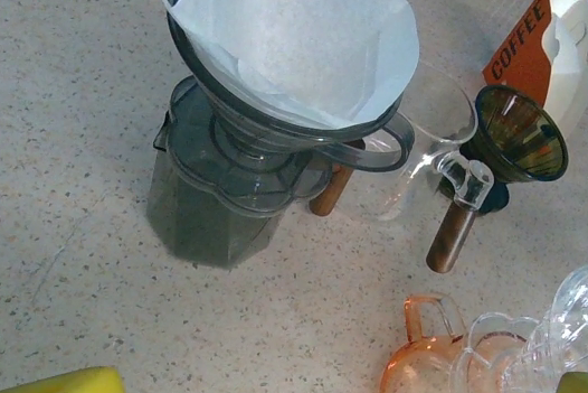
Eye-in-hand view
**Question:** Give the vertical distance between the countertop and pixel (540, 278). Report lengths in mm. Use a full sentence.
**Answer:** Pixel (540, 278) is 0 mm above the countertop.

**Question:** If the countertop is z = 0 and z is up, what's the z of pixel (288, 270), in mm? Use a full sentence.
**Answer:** Measured up from the countertop, pixel (288, 270) is at 0 mm.

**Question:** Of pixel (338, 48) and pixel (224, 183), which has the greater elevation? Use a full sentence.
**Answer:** The one that's higher is pixel (338, 48).

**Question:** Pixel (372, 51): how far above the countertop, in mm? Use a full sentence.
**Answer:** Measured up from the countertop, pixel (372, 51) is at 176 mm.

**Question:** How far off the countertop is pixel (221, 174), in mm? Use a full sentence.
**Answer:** Measured up from the countertop, pixel (221, 174) is at 99 mm.

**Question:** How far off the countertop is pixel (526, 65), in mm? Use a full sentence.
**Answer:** Measured up from the countertop, pixel (526, 65) is at 63 mm.

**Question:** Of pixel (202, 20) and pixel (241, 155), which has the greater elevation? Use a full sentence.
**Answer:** The one that's higher is pixel (202, 20).

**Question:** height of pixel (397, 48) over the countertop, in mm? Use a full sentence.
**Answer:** Relative to the countertop, the height of pixel (397, 48) is 186 mm.

